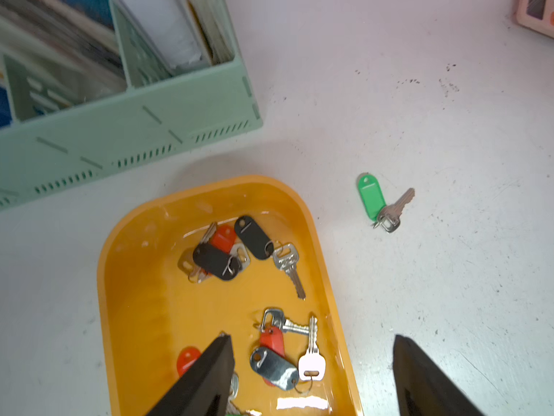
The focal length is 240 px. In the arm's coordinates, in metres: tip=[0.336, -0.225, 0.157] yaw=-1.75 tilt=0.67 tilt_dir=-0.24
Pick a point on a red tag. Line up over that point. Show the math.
Red tag: pixel (272, 336)
Going straight down, the gripper lands at: (303, 300)
Error right in the picture ≈ -0.029 m
Error up in the picture ≈ -0.030 m
Picture right, in the arm's axes = (cos(yaw), sin(yaw)) = (cos(-1.75), sin(-1.75)) = (-0.178, -0.984)
Picture up, in the arm's axes = (-sin(yaw), cos(yaw)) = (0.984, -0.178)
Move = error right × picture right + error up × picture up = -0.029 × (-0.178, -0.984) + (-0.030) × (0.984, -0.178) = (-0.024, 0.034) m
Target = tip + move = (0.336, -0.225) + (-0.024, 0.034) = (0.312, -0.191) m
Length of the move = √((-0.024)² + 0.034²) = 0.042 m
Already lined up (within 0.02 m)? 0.042 ≥ 0.02, so no
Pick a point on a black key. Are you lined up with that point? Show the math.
Black key: pixel (250, 233)
Going straight down, the gripper lands at: (303, 300)
Error right in the picture ≈ -0.053 m
Error up in the picture ≈ 0.062 m
Picture right, in the arm's axes = (cos(yaw), sin(yaw)) = (cos(-1.75), sin(-1.75)) = (-0.178, -0.984)
Picture up, in the arm's axes = (-sin(yaw), cos(yaw)) = (0.984, -0.178)
Move = error right × picture right + error up × picture up = -0.053 × (-0.178, -0.984) + 0.062 × (0.984, -0.178) = (0.070, 0.041) m
Target = tip + move = (0.336, -0.225) + (0.070, 0.041) = (0.406, -0.184) m
Length of the move = √(0.070² + 0.041²) = 0.081 m
Lined up (within 0.02 m)? 0.081 ≥ 0.02, so no
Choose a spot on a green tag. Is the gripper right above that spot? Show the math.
Green tag: pixel (368, 186)
Going straight down, the gripper lands at: (303, 300)
Error right in the picture ≈ 0.070 m
Error up in the picture ≈ 0.107 m
Picture right, in the arm's axes = (cos(yaw), sin(yaw)) = (cos(-1.75), sin(-1.75)) = (-0.178, -0.984)
Picture up, in the arm's axes = (-sin(yaw), cos(yaw)) = (0.984, -0.178)
Move = error right × picture right + error up × picture up = 0.070 × (-0.178, -0.984) + 0.107 × (0.984, -0.178) = (0.093, -0.088) m
Target = tip + move = (0.336, -0.225) + (0.093, -0.088) = (0.429, -0.313) m
Length of the move = √(0.093² + (-0.088)²) = 0.128 m
Lined up (within 0.02 m)? 0.128 ≥ 0.02, so no
